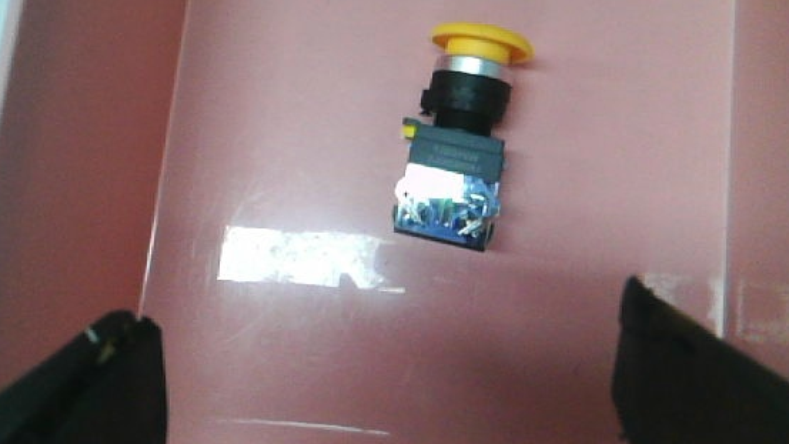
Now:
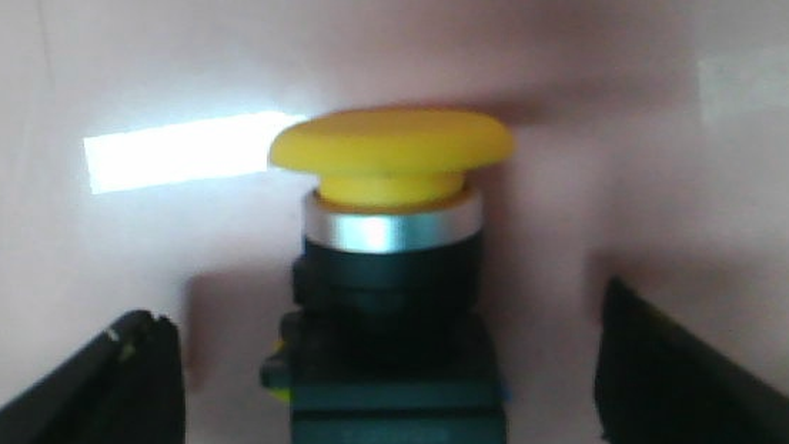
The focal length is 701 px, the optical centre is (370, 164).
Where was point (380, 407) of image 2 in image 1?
[452, 140]
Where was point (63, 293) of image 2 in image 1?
[295, 99]
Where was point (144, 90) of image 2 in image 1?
[362, 14]
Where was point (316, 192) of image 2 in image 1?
[442, 56]
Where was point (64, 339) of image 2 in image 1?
[289, 121]
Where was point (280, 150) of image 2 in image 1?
[433, 31]
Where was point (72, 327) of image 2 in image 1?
[294, 117]
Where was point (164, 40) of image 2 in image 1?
out of view
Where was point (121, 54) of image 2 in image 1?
out of view
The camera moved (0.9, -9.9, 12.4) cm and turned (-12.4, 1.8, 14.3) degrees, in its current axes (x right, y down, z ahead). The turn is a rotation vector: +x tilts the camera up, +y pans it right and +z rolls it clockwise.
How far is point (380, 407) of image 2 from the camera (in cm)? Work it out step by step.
Same point in image 1: (452, 140)
Lens distortion: small
Corrected for the turn = (452, 140) rotated by (12.4, -1.8, -14.3) degrees = (404, -31)
Shift in y = -31 − 407 = -438 px
Pixels from centre = -31 − 164 = -195 px
Depth = (focal length × move down − pixels from centre × move ahead) ÷ shift = (701 × (-9.9) − (-195) × 12.4) ÷ (-438) = (-6939.9 − (-2418)) ÷ (-438) = -4521.9 ÷ (-438) = 10.3 cm
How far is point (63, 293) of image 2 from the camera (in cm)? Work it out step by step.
Same point in image 1: (295, 99)
Lens distortion: small
Corrected for the turn = (295, 99) rotated by (12.4, -1.8, -14.3) degrees = (235, -34)
Shift in y = -34 − 293 = -327 px
Pixels from centre = -34 − 164 = -198 px
Depth = (focal length × move down − pixels from centre × move ahead) ÷ shift = (701 × (-9.9) − (-198) × 12.4) ÷ (-327) = (-6939.9 − (-2455.2)) ÷ (-327) = -4484.7 ÷ (-327) = 13.7 cm
